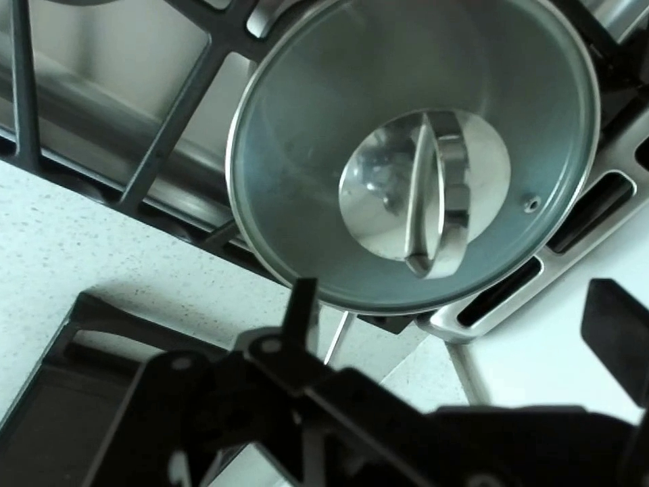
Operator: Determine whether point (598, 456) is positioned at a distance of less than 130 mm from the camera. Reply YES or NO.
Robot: YES
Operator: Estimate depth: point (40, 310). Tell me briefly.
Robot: From the viewpoint of this photo, point (40, 310) is 17.1 in away.
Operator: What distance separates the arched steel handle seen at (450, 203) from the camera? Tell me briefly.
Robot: The arched steel handle seen at (450, 203) appears at a camera distance of 7.5 in.
